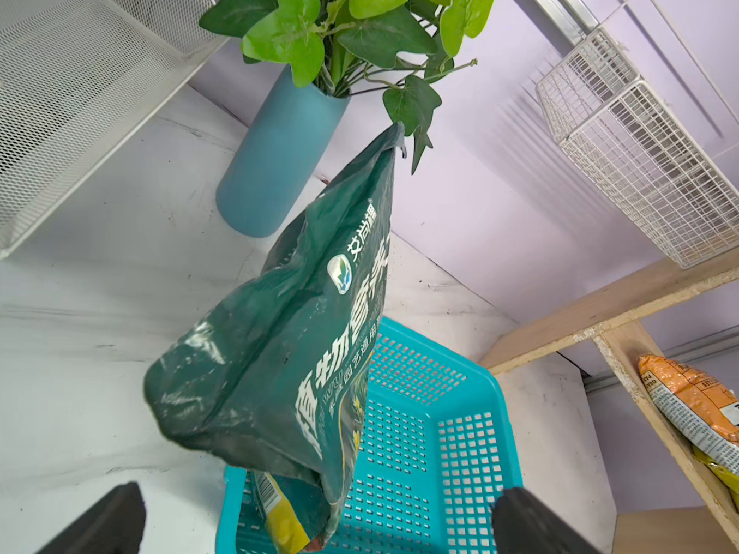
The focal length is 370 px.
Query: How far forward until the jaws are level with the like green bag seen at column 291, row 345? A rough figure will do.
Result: 5 cm.
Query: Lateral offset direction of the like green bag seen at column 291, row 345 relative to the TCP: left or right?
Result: Left.
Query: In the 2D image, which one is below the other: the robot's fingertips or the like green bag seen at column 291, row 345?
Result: The robot's fingertips.
